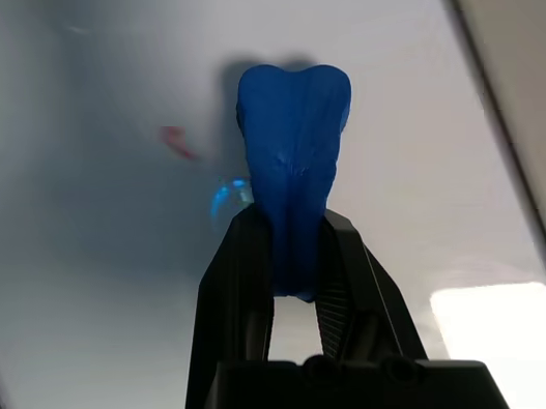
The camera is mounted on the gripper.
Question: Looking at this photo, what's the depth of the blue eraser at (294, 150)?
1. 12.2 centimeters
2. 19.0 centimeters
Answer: 1

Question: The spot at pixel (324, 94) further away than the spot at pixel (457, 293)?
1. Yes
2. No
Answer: 2

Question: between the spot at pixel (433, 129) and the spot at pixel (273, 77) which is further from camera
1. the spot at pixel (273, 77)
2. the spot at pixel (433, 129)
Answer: 2

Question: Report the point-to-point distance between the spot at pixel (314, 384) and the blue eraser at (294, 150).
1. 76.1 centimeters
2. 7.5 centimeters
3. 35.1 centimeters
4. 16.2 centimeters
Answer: 2

